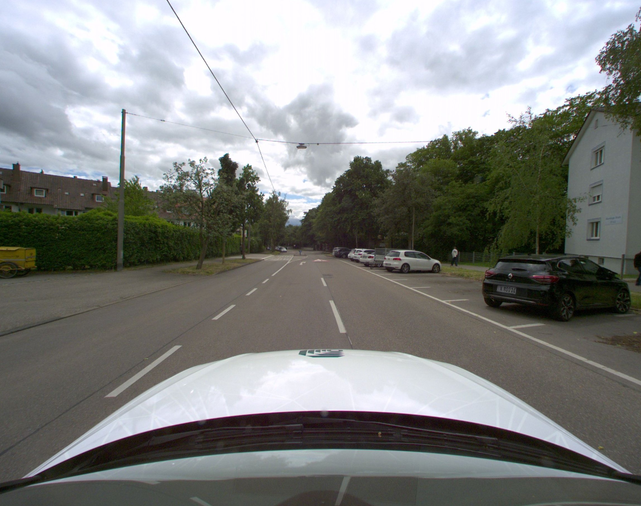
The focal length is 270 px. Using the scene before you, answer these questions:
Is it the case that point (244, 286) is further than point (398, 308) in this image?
Yes

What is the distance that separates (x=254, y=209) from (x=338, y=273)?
1509 centimetres

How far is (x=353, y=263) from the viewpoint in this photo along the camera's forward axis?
26186 mm

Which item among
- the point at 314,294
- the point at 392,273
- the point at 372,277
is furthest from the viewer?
the point at 392,273

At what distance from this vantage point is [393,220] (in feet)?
83.8

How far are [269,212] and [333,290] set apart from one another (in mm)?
52088

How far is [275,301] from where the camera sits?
7838 mm

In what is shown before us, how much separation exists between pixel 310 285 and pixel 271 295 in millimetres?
2410

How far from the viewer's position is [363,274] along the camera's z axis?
15.5m

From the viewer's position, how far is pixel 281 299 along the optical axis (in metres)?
8.04

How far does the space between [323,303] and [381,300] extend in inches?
66.2

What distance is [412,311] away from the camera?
6485 millimetres

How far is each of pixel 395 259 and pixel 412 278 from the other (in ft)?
11.6

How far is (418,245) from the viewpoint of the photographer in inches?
1427

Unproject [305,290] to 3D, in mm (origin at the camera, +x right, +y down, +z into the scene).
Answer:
(-537, 1318, 9611)

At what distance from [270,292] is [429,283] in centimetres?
718

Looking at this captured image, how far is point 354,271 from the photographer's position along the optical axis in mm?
17763

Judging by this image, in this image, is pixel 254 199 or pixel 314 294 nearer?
pixel 314 294

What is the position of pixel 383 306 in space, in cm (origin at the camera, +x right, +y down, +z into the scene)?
(165, 137, 709)

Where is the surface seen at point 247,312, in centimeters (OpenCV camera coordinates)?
(-175, 141, 646)

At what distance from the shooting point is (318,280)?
1285cm

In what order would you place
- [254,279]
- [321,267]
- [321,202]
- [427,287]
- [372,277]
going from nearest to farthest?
[427,287] < [254,279] < [372,277] < [321,267] < [321,202]
